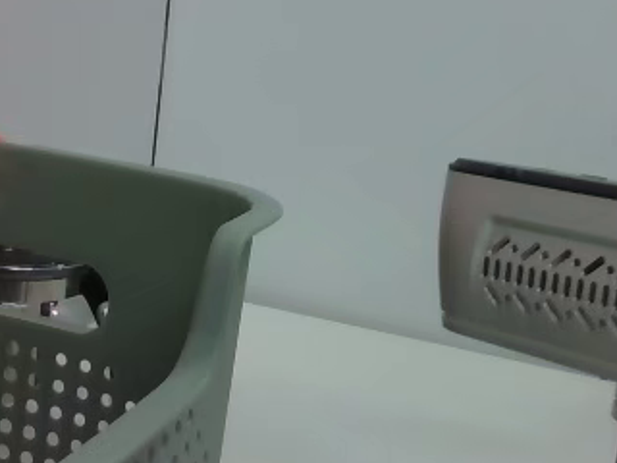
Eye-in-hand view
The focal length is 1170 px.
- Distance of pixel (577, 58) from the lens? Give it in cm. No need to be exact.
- 84cm
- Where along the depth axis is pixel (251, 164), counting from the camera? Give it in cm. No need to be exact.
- 94cm
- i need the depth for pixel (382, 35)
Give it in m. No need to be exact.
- 0.88m
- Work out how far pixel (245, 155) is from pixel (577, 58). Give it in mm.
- 266mm
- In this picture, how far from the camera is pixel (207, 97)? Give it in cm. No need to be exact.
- 94cm
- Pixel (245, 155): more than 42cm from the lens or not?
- yes
